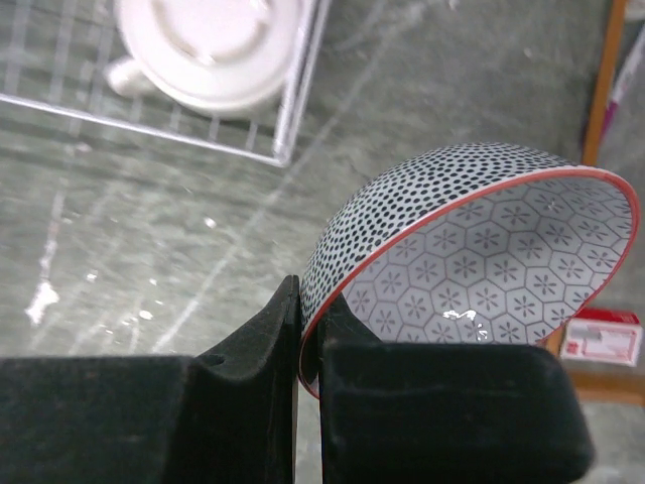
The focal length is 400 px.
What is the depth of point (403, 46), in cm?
32.0
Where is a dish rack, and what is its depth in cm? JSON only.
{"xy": [58, 44], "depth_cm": 29.4}
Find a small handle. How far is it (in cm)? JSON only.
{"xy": [124, 75], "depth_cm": 22.8}
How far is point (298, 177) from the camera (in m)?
0.326
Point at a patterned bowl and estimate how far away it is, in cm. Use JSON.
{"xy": [485, 242], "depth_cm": 15.9}
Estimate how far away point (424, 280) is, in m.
0.165
